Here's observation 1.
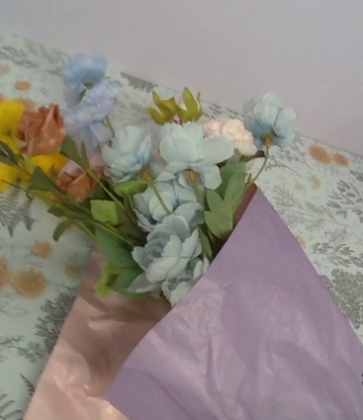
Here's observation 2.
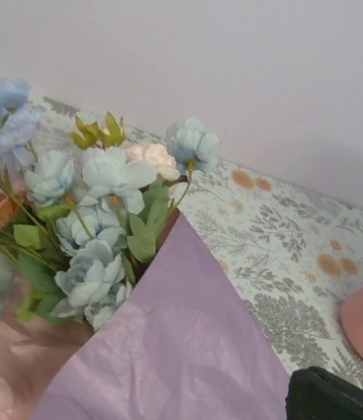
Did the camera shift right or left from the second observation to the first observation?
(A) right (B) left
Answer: B
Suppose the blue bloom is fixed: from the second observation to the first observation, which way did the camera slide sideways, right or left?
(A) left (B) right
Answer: A
